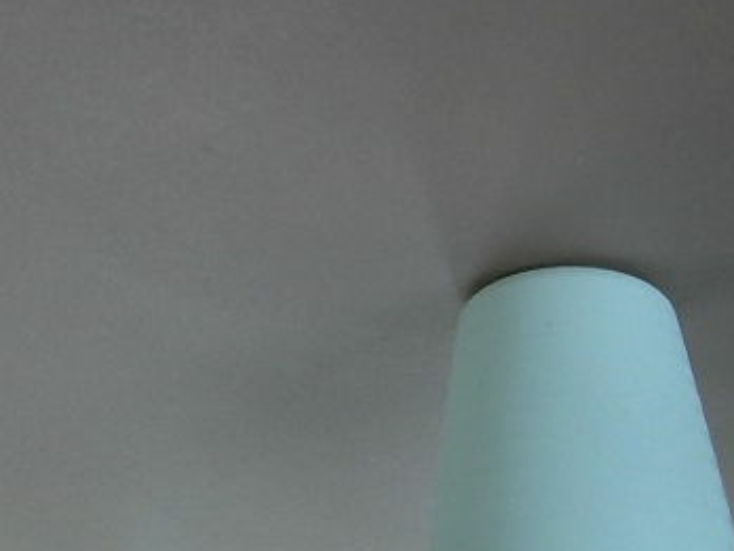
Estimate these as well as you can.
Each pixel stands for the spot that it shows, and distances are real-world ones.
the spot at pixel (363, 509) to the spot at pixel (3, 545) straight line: 24.5 centimeters
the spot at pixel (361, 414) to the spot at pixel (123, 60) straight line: 19.2 centimeters
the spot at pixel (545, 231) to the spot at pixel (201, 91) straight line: 9.1 centimeters
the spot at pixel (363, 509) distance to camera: 45.7 centimeters
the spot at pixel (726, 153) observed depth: 21.0 centimeters
